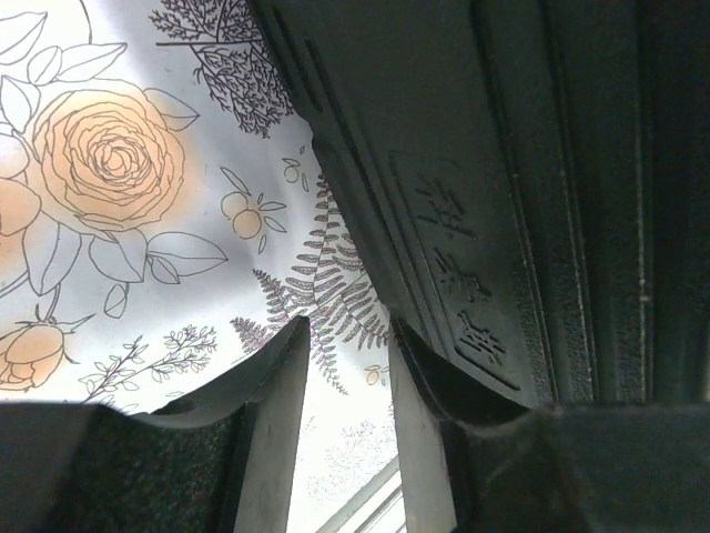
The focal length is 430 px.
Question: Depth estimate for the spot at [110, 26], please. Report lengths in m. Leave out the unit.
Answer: 0.111

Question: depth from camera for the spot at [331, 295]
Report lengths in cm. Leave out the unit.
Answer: 17.9

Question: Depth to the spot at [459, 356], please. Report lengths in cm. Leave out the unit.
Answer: 15.6

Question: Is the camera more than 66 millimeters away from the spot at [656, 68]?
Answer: no

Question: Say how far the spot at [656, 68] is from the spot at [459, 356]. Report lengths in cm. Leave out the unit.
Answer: 11.9

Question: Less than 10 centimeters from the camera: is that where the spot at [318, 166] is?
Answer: no

